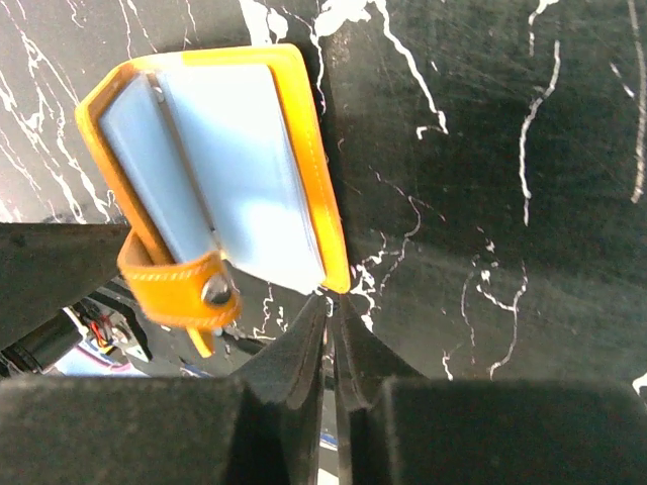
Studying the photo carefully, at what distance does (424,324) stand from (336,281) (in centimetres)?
4.3

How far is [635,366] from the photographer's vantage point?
14.7cm

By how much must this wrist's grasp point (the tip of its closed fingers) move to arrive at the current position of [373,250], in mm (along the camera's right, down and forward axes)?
(19, -17, 31)

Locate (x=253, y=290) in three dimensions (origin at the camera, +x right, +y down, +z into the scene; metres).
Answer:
(-0.040, 0.027, 0.249)

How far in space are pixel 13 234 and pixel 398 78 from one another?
0.124 meters

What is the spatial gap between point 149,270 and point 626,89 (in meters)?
0.133

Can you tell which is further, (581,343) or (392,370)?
(581,343)

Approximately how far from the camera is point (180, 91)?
17.2cm

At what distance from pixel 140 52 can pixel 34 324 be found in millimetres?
114

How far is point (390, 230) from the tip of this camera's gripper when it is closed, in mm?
40

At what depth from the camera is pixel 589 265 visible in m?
0.134

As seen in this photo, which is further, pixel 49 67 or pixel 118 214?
pixel 118 214

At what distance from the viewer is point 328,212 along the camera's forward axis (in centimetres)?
17.2

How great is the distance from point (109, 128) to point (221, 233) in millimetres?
88

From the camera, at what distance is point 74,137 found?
0.251 m

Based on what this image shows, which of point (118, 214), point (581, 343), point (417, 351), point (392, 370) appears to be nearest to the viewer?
point (392, 370)

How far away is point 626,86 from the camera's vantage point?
10.3 centimetres

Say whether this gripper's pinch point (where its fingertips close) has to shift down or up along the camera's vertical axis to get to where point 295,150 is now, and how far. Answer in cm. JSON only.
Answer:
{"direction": "up", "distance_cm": 5.4}

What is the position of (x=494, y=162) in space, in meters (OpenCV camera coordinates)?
(0.052, -0.024, 0.131)

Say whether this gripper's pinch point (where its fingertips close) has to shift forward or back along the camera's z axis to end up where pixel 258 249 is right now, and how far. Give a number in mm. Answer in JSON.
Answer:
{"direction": "forward", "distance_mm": 57}

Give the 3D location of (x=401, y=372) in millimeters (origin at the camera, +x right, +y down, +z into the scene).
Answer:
(15, 25, 83)

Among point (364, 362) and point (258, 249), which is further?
point (258, 249)

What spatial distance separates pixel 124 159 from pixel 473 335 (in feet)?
0.477

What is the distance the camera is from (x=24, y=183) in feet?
1.082

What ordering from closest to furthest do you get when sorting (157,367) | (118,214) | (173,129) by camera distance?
(173,129), (118,214), (157,367)

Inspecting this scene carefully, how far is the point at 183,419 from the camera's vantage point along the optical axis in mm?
36

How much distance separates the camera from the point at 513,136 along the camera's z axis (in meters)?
0.124
